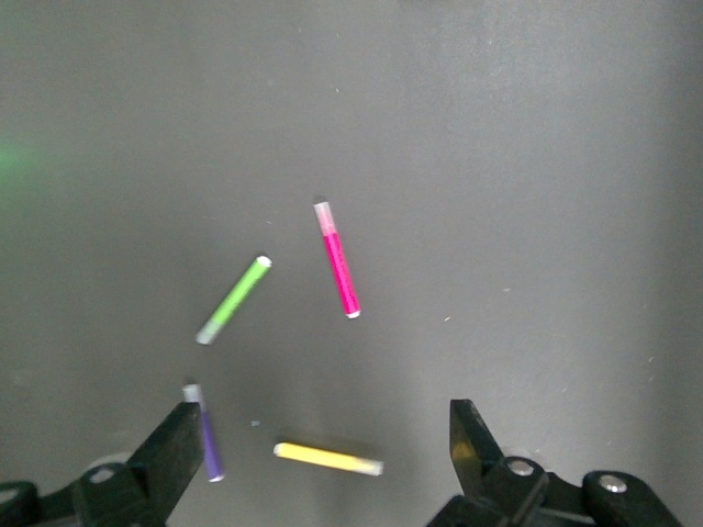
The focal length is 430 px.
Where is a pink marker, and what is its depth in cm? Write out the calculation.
Position in the image: (337, 260)
Edge pixels: (320, 202), (354, 316)
Apparent size = √((354 − 320)² + (316 − 202)²) = 119 px
Actual size ≈ 13.2 cm
Depth = focal length × actual size ÷ apparent size = 430 × 13.2 ÷ 119 = 47.7 cm
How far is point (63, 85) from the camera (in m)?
0.473
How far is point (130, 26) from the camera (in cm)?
45.2
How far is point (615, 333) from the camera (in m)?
0.460
